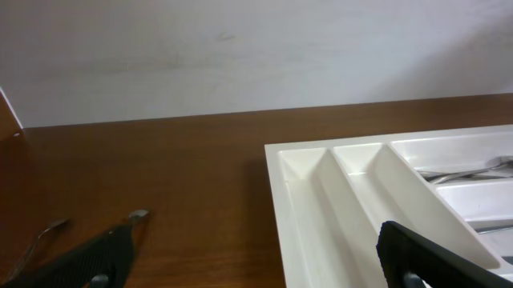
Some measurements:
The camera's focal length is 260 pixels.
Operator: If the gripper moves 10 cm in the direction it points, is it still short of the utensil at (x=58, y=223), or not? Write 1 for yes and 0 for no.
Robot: 1
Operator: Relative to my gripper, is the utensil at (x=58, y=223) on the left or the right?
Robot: left
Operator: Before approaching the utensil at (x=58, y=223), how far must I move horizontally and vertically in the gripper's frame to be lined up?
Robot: left 25.8 cm, down 16.7 cm
